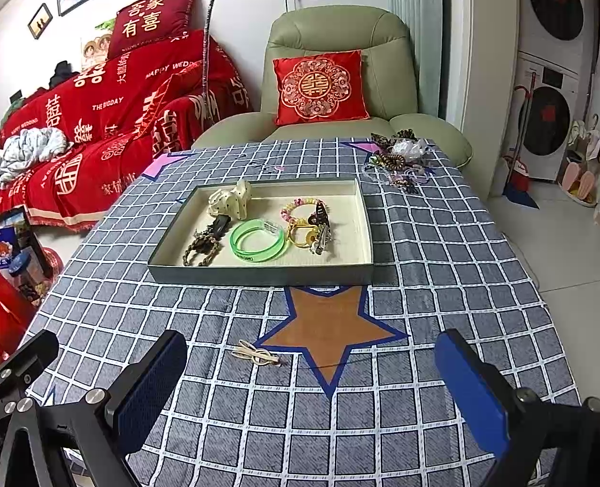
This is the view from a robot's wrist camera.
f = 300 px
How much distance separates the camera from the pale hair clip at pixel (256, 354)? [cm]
28.5
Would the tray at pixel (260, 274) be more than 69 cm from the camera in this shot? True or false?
false
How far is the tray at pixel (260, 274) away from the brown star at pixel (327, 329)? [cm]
10.2
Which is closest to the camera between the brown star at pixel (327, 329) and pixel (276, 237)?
brown star at pixel (327, 329)
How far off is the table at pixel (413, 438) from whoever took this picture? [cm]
20.2
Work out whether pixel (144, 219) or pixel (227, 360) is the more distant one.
pixel (144, 219)
